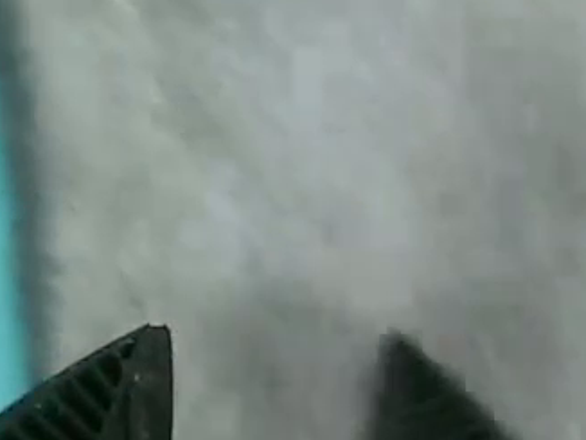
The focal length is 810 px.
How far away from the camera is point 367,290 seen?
0.591 ft

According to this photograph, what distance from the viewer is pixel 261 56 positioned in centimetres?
16.1

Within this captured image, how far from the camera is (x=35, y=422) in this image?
0.104 metres

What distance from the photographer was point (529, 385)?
196 millimetres

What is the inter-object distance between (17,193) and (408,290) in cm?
8.7

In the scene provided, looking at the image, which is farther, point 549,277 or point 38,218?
point 549,277

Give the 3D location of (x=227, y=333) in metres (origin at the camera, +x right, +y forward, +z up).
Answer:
(-0.014, 0.175, -0.025)

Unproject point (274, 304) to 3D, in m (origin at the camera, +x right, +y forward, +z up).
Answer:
(-0.004, 0.176, -0.018)

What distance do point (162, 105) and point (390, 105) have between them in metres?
0.047

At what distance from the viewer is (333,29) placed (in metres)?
0.164

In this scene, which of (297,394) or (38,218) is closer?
(38,218)

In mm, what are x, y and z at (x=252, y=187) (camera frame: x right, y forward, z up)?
(-8, 168, 7)

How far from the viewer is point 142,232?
0.165 m

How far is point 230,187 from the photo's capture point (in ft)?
0.547

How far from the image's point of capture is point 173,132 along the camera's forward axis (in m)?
0.161

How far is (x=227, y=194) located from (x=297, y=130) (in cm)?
2.0

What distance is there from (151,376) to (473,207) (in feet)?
0.293

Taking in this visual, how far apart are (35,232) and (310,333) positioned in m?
0.063

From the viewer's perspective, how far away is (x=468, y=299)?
186 millimetres
